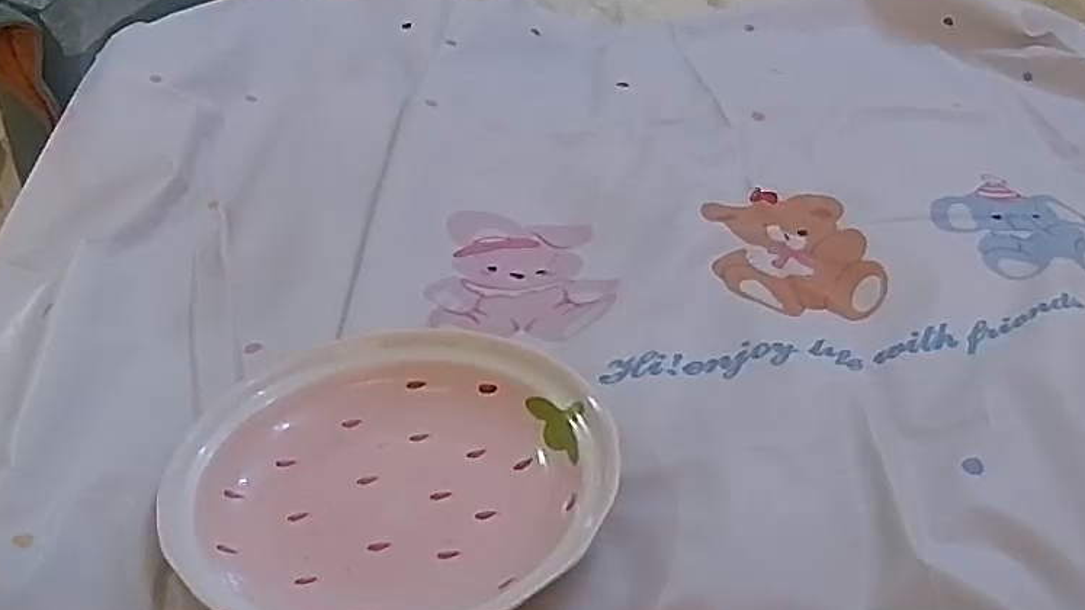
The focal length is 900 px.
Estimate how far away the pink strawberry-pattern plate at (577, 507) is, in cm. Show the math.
Actual size: about 19.6 cm
Edges: (168, 560), (611, 420)
Size in pixels = sqrt((611 - 168)^2 + (560 - 420)^2) = 465 px
Distance from the camera = focal length * actual size / size in pixels = 900 * 19.6 / 465 = 37.9 cm
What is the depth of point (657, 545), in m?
0.352
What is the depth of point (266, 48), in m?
0.777
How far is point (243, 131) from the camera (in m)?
0.686
